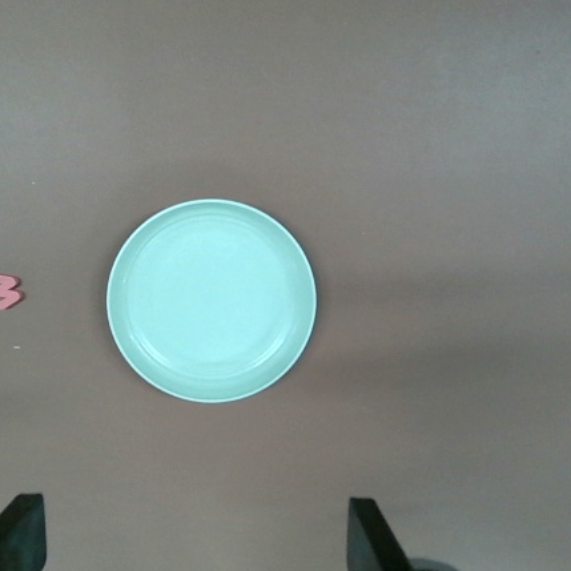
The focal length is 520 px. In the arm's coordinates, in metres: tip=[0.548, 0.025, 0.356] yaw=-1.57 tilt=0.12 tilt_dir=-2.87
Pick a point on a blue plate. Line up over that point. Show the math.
Blue plate: at (212, 298)
Where the gripper would land: (208, 298)
Error right in the image ≈ 0.004 m
Error up in the image ≈ 0.000 m
Image right, in the arm's axes = (cos(yaw), sin(yaw)) = (cos(-1.57), sin(-1.57)) = (0.001, -1.000)
Image up, in the arm's axes = (-sin(yaw), cos(yaw)) = (1.000, 0.001)
Move = error right * image right + error up * image up = 0.004 * (0.001, -1.000) + 0.000 * (1.000, 0.001) = (0.000, -0.004) m
New position = tip + move = (0.548, 0.025) + (0.000, -0.004) = (0.548, 0.021) m
Distance to move = sqrt(0.000^2 + (-0.004)^2) = 0.004 m
Lined up already (within 0.02 m)? 0.004 < 0.02, so yes
